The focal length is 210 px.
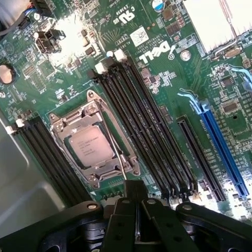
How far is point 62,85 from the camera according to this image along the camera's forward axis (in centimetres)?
20.9

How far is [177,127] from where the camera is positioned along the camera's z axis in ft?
0.63

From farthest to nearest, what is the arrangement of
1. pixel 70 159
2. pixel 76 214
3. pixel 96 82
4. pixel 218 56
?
pixel 70 159
pixel 96 82
pixel 218 56
pixel 76 214

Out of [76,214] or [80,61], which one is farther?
[80,61]

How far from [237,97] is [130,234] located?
0.14 m

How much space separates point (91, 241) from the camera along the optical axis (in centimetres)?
10.0

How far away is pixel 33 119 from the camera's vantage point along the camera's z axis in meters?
0.22

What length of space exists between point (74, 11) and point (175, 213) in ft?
0.59

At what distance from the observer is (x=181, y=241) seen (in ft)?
0.24

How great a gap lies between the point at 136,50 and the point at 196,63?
0.05 meters

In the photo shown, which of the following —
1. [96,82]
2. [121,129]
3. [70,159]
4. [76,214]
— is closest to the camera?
[76,214]

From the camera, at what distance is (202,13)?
5.81 inches

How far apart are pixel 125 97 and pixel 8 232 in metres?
0.18

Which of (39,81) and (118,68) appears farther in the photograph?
(39,81)

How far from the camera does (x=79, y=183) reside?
0.803 ft

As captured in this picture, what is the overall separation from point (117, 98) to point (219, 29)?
0.321 feet

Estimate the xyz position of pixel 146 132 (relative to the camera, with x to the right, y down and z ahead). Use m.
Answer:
(0.020, 0.006, 0.200)

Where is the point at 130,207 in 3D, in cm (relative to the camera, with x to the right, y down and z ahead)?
(0.2, 4.1, 10.2)

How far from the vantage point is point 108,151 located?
21.3cm

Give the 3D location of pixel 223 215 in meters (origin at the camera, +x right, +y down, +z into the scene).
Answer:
(0.045, 0.041, 0.095)

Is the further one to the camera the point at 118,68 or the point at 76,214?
the point at 118,68

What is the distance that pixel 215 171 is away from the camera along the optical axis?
0.20 meters

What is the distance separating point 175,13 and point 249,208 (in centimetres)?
18.9
